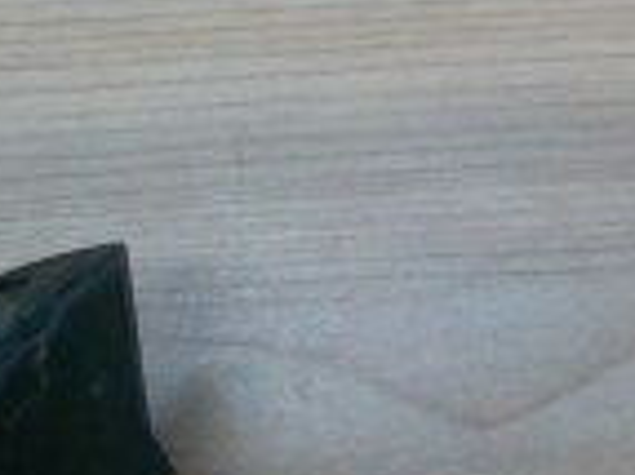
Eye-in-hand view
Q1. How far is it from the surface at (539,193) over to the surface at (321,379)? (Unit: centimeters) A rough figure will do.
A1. 3 centimeters

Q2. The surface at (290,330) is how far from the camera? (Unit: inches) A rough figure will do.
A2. 4 inches

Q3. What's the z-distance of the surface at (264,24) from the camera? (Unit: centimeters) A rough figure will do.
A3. 13 centimeters

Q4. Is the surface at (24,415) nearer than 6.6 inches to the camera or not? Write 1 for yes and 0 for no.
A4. 1

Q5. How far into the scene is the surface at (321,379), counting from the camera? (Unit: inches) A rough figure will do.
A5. 4 inches

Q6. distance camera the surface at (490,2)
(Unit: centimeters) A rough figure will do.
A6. 12 centimeters

